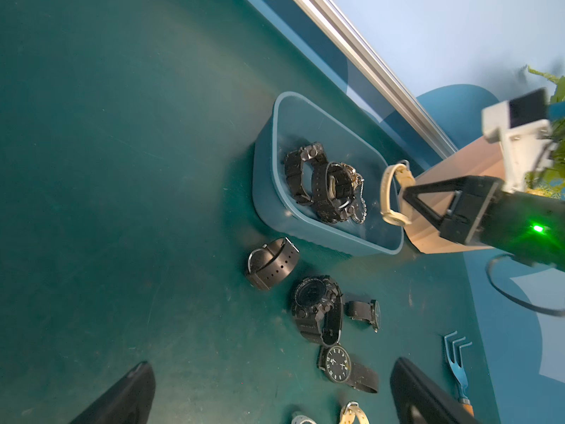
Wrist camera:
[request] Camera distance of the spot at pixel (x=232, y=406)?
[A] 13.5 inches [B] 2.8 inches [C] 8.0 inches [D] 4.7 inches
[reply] [C] 8.0 inches
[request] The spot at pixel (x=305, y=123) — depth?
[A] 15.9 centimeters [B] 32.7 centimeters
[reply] [B] 32.7 centimeters
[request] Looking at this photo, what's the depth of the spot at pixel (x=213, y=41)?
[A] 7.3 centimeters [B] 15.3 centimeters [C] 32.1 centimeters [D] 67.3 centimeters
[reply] [C] 32.1 centimeters
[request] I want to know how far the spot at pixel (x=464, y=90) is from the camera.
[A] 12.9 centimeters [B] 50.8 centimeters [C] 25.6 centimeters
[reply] [B] 50.8 centimeters
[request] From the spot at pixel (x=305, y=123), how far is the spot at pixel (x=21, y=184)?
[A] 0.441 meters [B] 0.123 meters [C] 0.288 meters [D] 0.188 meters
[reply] [C] 0.288 meters
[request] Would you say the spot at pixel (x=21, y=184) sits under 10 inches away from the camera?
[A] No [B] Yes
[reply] [B] Yes
